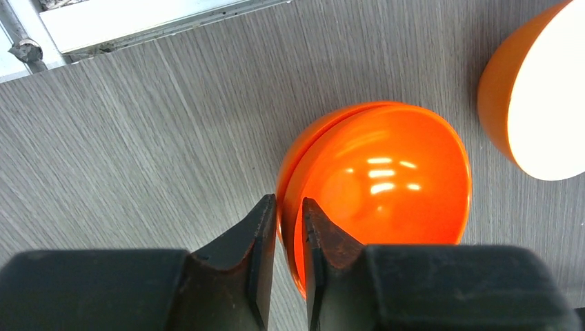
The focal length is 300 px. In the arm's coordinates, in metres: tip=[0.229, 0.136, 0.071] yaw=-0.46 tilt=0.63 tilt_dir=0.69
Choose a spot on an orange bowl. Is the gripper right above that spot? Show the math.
Orange bowl: at (379, 165)
Where the gripper would land: (287, 203)
Offset right in the image ≈ 0.061 m
Offset up in the image ≈ 0.009 m
Image right, in the arm's axes = (cos(yaw), sin(yaw)) = (cos(-0.46), sin(-0.46)) = (0.896, -0.444)
Image up, in the arm's axes = (-sin(yaw), cos(yaw)) = (0.444, 0.896)
Move = offset right * image right + offset up * image up = 0.061 * (0.896, -0.444) + 0.009 * (0.444, 0.896) = (0.059, -0.019) m
New position = tip + move = (0.229, 0.136) + (0.059, -0.019) = (0.288, 0.117) m
Distance to move = sqrt(0.059^2 + (-0.019)^2) = 0.062 m
Lined up (within 0.02 m)? 0.062 >= 0.02, so no
